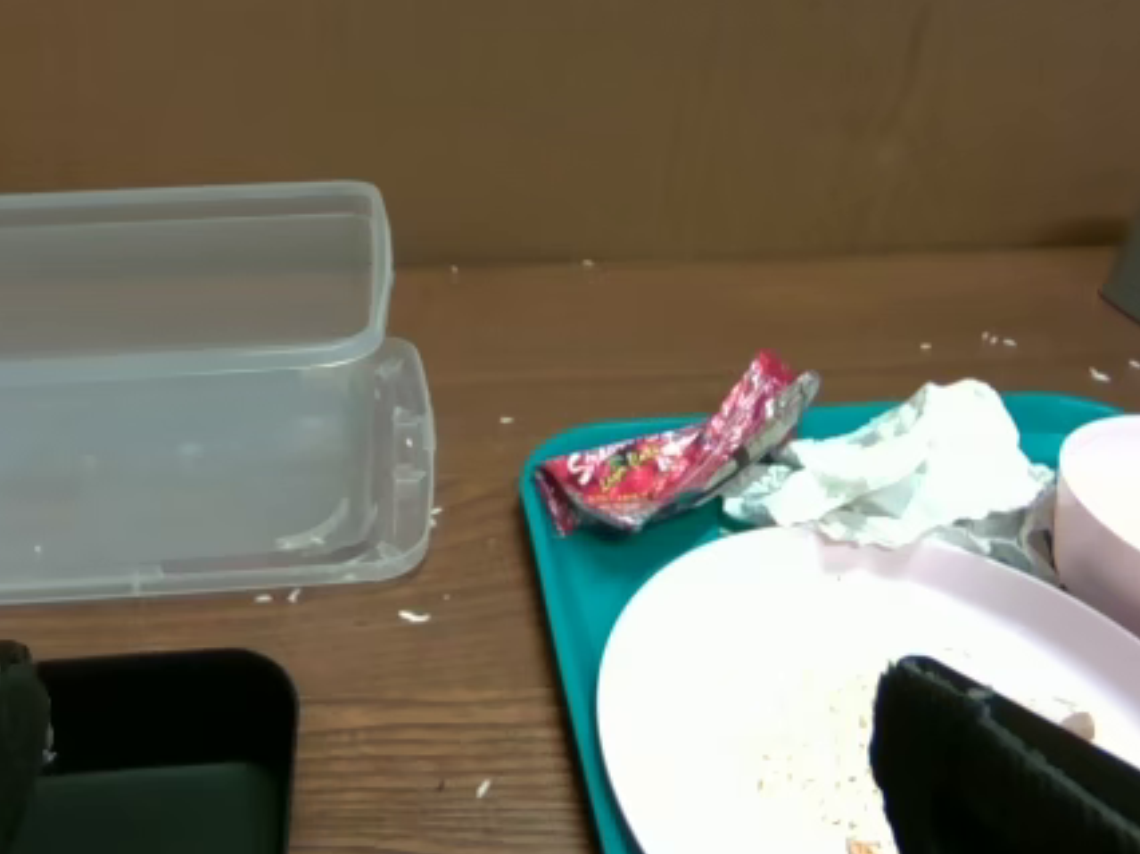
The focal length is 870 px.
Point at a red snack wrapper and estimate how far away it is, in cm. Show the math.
Location: (616, 485)
Edge pixels: (552, 519), (818, 383)
Size in pixels = √((818 - 552)² + (519 - 383)²) = 299 px
True size ≈ 13.5 cm
Depth = focal length · true size / size in pixels = 870 · 13.5 / 299 = 39.3 cm
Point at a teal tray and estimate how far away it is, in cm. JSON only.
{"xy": [595, 566], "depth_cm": 34.7}
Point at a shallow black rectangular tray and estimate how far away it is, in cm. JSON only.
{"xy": [167, 785], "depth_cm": 26.6}
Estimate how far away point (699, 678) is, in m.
0.287
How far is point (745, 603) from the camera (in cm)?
31.2
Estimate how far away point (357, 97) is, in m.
0.556
